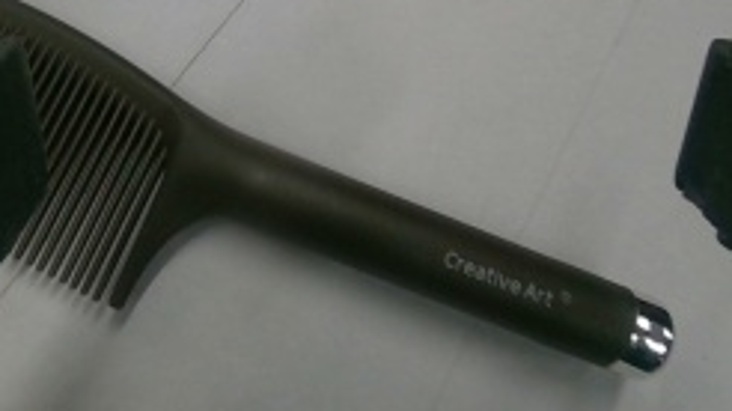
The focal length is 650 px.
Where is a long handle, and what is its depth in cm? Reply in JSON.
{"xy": [388, 236], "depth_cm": 13.8}
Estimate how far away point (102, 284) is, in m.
0.14
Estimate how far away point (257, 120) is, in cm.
15.7
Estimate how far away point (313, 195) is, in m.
0.14
